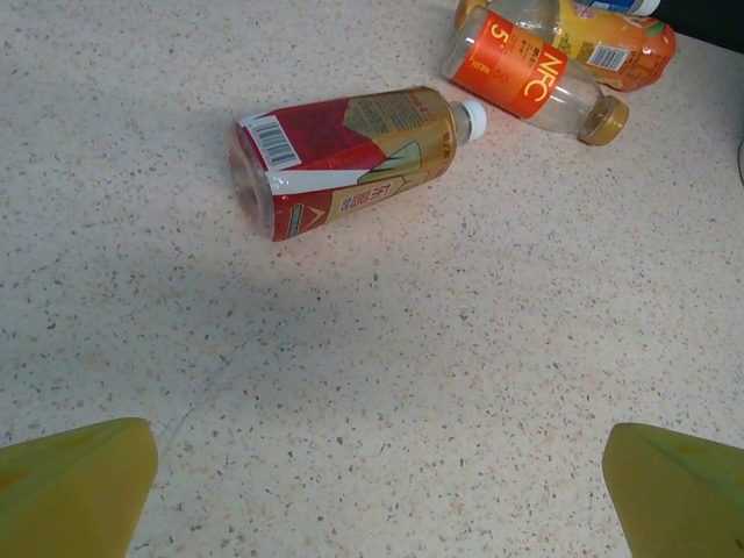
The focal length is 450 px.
Scanning this image right to left, as in Arabic, would you reach the orange bottle at <616, 40> before or after the centre?
A: after
B: before

B

If a level laser beam moves upward across the image from its bottom, which of the red-and-gold-labelled bottle at <350, 157> or the orange bottle at <616, 40> does it cross first?
A: the red-and-gold-labelled bottle
B: the orange bottle

A

If the orange bottle at <616, 40> and the red-and-gold-labelled bottle at <350, 157> swapped places, which way would the red-and-gold-labelled bottle at <350, 157> have to move across the image, left or right?
A: left
B: right

B

